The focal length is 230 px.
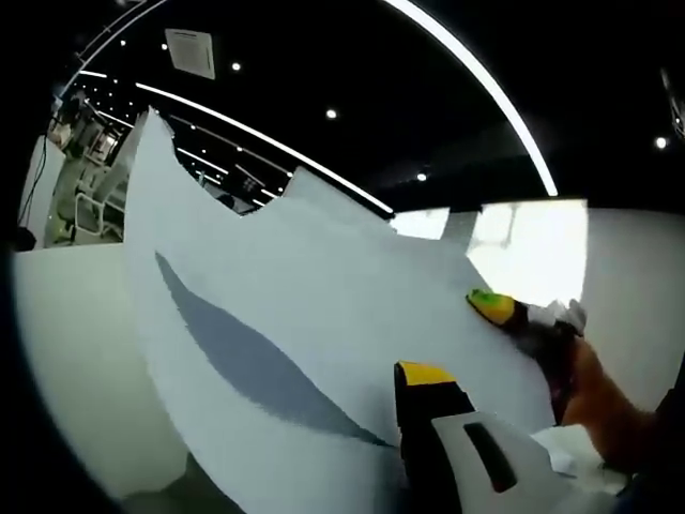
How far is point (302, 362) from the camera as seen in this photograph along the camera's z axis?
9.0cm
